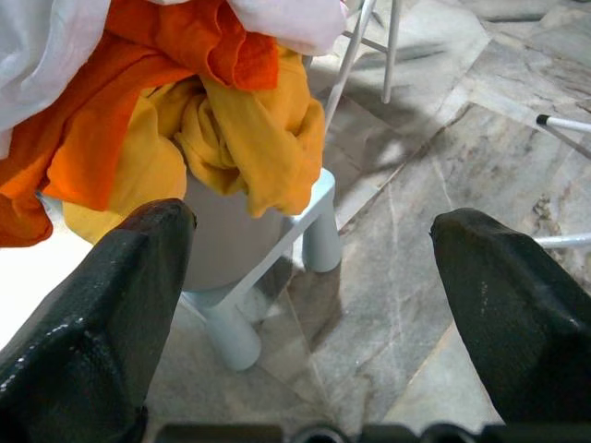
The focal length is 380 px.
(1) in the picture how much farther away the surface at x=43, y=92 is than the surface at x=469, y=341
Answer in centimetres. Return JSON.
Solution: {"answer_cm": 10}
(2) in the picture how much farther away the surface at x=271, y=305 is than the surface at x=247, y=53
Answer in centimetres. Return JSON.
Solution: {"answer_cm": 57}
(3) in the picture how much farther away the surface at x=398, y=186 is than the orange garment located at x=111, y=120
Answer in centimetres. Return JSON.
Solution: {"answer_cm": 74}
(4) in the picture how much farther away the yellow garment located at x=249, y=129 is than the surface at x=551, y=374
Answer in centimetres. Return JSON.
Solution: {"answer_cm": 16}
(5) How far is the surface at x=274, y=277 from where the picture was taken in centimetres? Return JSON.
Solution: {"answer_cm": 81}
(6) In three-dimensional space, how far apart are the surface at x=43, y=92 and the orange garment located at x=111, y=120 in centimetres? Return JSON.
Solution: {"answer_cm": 3}
